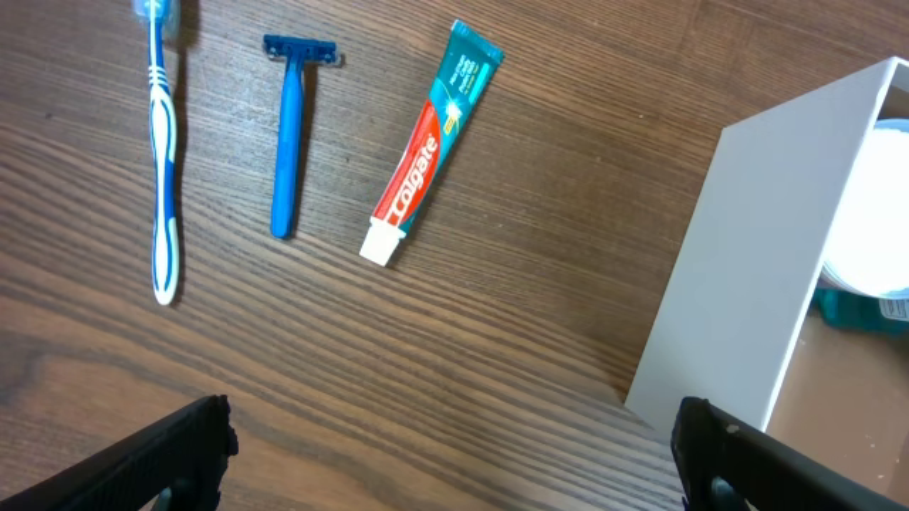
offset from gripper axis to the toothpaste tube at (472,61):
0.010 meters to the right, 0.057 meters up.
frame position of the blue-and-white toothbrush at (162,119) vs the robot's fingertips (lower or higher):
Higher.
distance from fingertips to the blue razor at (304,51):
0.233 meters.
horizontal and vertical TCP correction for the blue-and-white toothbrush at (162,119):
0.160 meters to the left, 0.029 meters up.
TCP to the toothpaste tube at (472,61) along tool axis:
0.214 meters.
